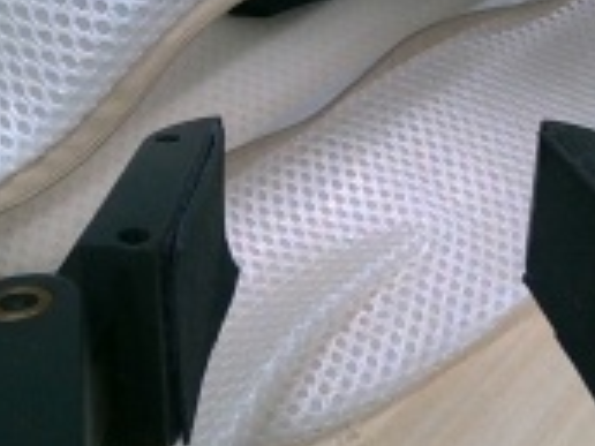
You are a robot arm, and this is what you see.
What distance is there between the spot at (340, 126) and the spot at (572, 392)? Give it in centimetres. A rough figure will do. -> 9 centimetres
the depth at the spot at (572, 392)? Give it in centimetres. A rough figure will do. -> 19 centimetres
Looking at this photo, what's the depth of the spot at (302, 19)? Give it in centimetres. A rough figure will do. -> 20 centimetres
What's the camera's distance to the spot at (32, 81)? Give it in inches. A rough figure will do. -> 7 inches
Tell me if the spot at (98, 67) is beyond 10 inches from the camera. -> nope
